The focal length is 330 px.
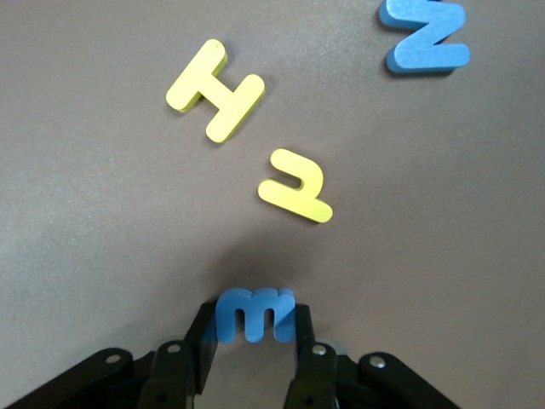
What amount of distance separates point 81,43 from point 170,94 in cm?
4.3

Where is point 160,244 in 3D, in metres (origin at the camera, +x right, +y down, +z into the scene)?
(-0.052, 0.016, 0.149)

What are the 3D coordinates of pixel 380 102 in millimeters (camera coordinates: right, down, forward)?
(46, -46, 143)

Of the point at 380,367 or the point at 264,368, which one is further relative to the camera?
the point at 264,368

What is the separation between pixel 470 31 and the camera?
5.48 inches

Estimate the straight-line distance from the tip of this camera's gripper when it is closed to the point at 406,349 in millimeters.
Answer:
77

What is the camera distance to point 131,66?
13.5cm

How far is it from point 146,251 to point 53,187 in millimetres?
48

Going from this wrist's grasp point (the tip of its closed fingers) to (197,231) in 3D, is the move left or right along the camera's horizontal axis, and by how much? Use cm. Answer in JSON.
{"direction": "left", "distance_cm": 2.4}

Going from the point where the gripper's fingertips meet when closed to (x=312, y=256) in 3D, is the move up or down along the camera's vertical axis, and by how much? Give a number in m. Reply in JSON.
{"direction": "up", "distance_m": 0.040}

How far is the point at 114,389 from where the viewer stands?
0.337 feet

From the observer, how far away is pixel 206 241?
0.150m

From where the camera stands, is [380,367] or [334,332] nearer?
[380,367]

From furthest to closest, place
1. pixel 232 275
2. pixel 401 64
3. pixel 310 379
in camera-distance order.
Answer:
pixel 232 275 → pixel 401 64 → pixel 310 379

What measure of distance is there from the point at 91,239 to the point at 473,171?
176 millimetres

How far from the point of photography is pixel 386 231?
0.153m

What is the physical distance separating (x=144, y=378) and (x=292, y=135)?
10.7 centimetres

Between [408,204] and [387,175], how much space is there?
1.7 centimetres

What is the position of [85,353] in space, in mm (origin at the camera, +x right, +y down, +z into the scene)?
(-91, 69, 157)

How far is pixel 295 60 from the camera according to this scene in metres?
0.138

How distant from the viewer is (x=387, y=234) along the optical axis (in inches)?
6.05

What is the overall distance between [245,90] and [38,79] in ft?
0.280

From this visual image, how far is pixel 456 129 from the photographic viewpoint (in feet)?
0.480

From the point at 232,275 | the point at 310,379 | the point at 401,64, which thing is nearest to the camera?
the point at 310,379

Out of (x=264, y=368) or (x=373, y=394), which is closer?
(x=373, y=394)

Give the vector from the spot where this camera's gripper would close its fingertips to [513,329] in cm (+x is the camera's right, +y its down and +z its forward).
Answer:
(13.1, -0.1, 0.2)

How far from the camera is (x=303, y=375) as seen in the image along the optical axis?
9.8 cm
